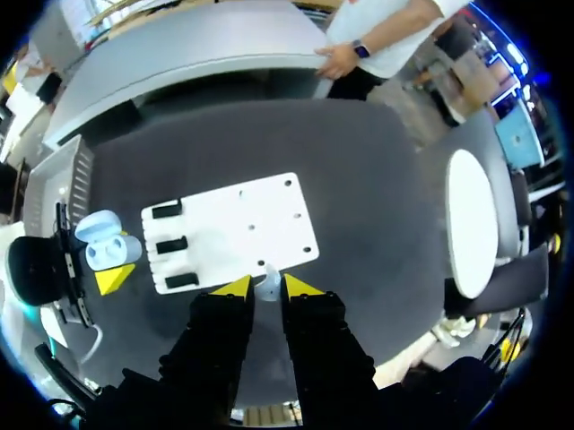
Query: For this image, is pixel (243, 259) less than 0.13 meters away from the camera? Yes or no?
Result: no
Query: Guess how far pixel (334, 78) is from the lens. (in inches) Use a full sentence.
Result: From where the picture was taken, pixel (334, 78) is about 18.0 inches away.
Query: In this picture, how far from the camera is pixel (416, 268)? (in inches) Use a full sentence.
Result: The camera is separated from pixel (416, 268) by 13.2 inches.
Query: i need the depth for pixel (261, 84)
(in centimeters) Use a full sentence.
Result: Pixel (261, 84) is at a depth of 116.5 centimeters.
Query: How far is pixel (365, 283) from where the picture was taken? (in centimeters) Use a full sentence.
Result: From the viewpoint of this photo, pixel (365, 283) is 31.9 centimeters away.
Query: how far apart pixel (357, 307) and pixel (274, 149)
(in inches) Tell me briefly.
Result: Straight-line distance, pixel (357, 307) to pixel (274, 149): 13.6 inches.
